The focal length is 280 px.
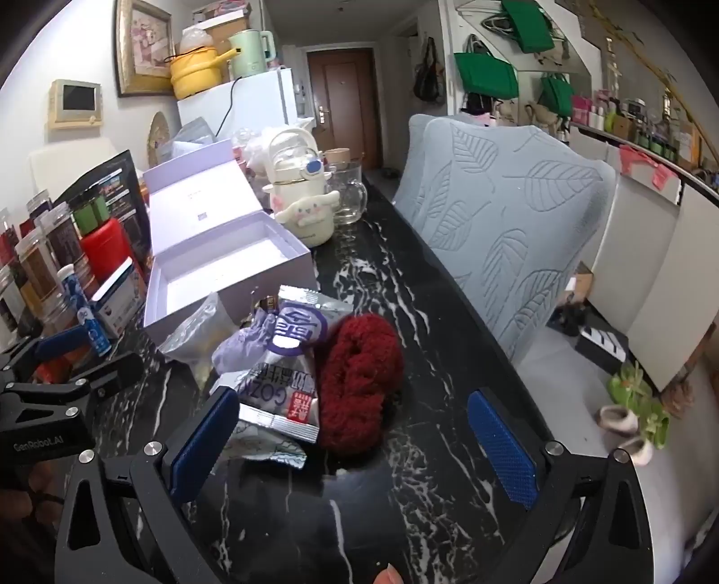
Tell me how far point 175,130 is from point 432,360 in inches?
55.49

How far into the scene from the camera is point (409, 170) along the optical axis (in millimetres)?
948

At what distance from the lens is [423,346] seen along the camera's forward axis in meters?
0.271

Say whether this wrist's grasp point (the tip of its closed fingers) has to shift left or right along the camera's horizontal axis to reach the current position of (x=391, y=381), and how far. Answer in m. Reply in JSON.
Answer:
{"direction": "right", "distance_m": 0.026}

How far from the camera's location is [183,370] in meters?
0.269

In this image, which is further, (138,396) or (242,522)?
(138,396)

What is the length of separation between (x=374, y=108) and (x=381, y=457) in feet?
13.772

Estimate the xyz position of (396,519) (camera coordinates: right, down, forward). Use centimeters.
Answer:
(2.9, 14.8, 14.9)

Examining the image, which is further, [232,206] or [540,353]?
[540,353]

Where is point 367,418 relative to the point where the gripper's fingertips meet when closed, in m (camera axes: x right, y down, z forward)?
(0.008, 0.038, 0.047)

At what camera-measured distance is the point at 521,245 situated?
33.9cm

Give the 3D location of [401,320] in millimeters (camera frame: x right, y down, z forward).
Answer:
(52, 15, 303)

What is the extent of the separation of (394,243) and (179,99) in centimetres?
115.5

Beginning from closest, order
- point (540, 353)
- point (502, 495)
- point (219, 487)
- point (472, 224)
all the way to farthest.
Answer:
point (502, 495) < point (219, 487) < point (472, 224) < point (540, 353)

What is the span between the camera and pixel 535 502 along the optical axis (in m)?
0.043

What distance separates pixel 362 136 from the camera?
3.449 m

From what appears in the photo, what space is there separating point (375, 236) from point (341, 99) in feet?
12.462

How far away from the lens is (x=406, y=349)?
0.271m

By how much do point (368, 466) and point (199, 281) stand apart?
1.264 ft

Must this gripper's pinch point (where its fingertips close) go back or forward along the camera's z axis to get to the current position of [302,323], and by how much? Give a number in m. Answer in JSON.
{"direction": "forward", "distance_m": 0.070}

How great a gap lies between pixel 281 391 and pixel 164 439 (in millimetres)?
159

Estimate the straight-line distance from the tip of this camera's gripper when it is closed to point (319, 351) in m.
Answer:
0.083

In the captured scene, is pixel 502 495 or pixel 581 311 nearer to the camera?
pixel 502 495

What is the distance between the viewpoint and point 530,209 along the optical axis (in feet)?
1.055

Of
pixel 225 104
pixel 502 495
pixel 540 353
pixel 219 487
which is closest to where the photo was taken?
pixel 502 495

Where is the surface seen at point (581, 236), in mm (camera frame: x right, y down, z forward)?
(273, -85, 241)
